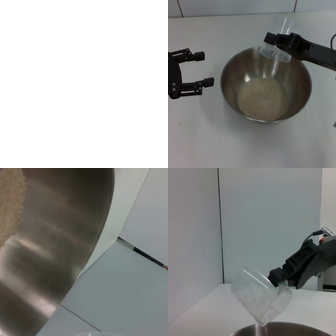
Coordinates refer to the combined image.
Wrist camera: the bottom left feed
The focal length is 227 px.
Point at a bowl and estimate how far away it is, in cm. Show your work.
Position in the image: (53, 243)
Edge pixels: (11, 236), (86, 262)
Apparent size = √((86 - 11)² + (262 - 236)²) = 79 px
Physical size ≈ 9.3 cm
Distance from the camera = focal length · physical size / apparent size = 227 · 9.3 / 79 = 26.7 cm
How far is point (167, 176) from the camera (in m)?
0.732
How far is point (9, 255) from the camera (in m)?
0.276
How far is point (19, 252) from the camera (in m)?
0.280
